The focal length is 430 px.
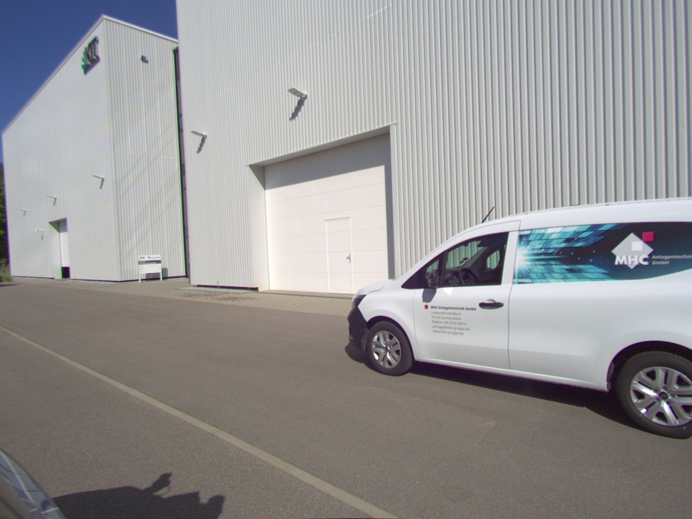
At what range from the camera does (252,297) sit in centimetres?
1402

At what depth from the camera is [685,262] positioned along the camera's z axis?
124 inches

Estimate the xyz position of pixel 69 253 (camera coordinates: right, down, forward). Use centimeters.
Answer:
(-1935, -42, 3072)

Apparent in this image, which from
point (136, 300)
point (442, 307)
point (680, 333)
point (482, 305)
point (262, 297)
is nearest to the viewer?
point (680, 333)

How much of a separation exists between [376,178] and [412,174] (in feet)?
5.94

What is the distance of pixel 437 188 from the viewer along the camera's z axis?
9957mm

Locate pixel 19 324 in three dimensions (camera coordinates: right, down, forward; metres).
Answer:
(-8.71, 1.68, 11.75)

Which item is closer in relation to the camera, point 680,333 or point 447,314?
point 680,333

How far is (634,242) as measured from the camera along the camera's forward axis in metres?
3.37

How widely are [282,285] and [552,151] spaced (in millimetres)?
9841

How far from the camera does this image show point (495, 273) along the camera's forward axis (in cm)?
416

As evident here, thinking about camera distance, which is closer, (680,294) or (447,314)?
(680,294)

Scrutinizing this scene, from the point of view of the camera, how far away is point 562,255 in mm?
3716

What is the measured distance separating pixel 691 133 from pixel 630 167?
0.93 m

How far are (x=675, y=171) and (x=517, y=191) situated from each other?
2.60 m

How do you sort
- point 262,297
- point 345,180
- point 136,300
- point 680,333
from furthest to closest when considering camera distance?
point 136,300 → point 262,297 → point 345,180 → point 680,333

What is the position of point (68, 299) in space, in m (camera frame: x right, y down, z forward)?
(-11.25, 1.57, 17.83)

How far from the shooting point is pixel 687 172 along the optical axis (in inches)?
266

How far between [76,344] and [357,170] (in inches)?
314

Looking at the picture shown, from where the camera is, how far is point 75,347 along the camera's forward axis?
8.07 meters

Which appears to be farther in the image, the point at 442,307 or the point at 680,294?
the point at 442,307

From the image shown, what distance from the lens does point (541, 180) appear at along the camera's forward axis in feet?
27.4

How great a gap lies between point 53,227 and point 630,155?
39.0 m
